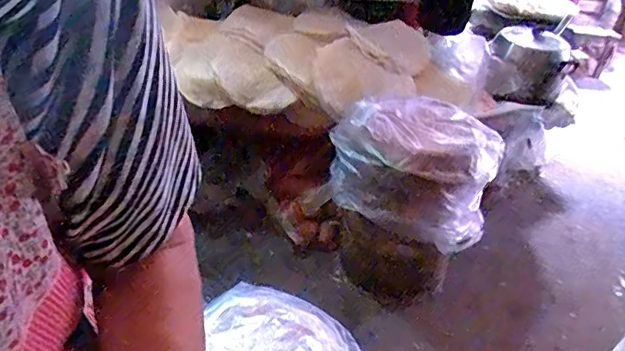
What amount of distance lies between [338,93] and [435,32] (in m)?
1.014

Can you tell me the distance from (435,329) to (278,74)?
37.04 inches

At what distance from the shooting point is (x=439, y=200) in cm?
128.2

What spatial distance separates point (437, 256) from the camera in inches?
56.98

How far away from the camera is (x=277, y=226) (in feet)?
5.599

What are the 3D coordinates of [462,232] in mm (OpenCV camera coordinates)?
(411, 156, 1360)

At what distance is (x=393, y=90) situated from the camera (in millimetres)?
1592

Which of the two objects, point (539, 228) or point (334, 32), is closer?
point (334, 32)

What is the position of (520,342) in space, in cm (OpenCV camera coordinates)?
(64.9, 52.1, 154.9)

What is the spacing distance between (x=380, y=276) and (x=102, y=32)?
1.413 metres

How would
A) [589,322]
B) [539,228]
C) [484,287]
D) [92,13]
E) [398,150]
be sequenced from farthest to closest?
[539,228] > [484,287] > [589,322] > [398,150] > [92,13]

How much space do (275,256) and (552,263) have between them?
1066mm

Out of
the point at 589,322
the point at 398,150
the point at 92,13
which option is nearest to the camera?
the point at 92,13

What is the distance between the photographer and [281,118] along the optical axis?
1.659 meters

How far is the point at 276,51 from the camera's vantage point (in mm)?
1692

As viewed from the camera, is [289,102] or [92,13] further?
[289,102]

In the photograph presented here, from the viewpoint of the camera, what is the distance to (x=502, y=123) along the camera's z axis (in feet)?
6.191

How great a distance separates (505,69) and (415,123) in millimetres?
683

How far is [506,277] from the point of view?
1789 mm

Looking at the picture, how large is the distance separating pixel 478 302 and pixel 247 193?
88.1cm

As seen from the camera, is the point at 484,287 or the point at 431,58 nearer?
the point at 484,287

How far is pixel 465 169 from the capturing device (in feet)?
4.154

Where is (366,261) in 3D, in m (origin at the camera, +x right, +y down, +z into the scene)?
(0.168, 0.270, 1.554)
